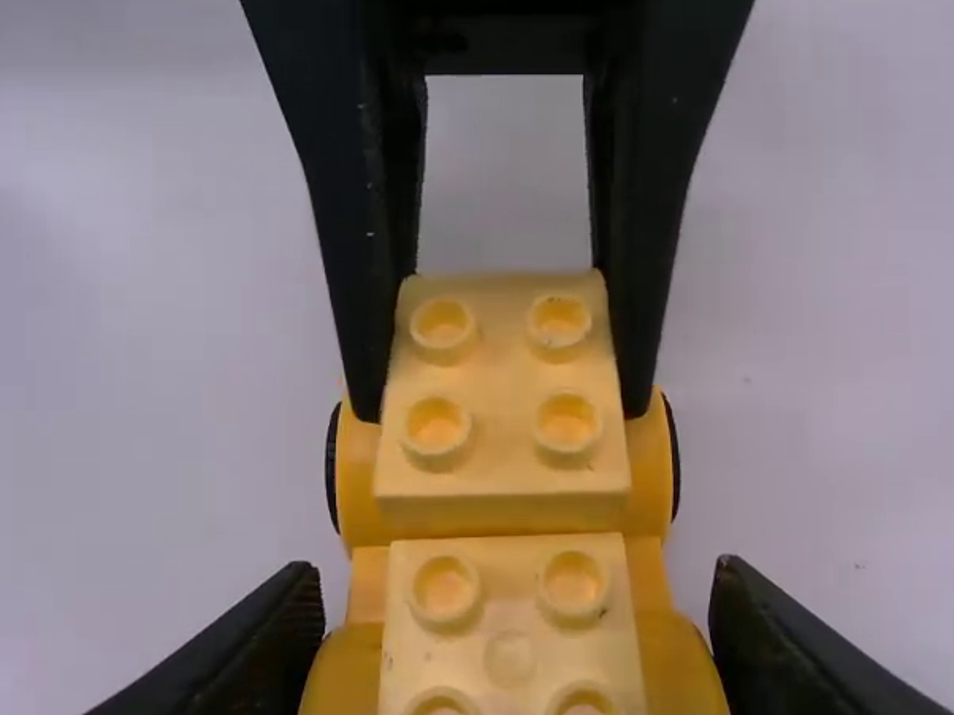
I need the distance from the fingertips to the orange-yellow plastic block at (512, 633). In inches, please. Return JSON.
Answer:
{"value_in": 0.8}
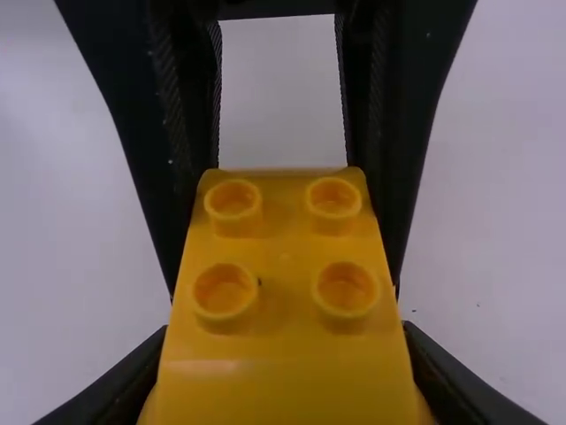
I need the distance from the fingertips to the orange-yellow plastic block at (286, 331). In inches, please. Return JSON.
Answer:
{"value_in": 1.6}
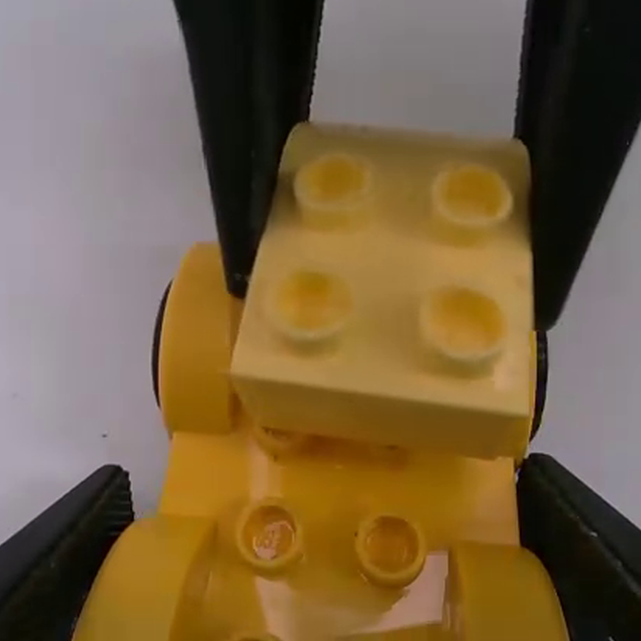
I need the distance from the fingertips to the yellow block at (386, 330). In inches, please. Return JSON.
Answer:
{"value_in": 1.6}
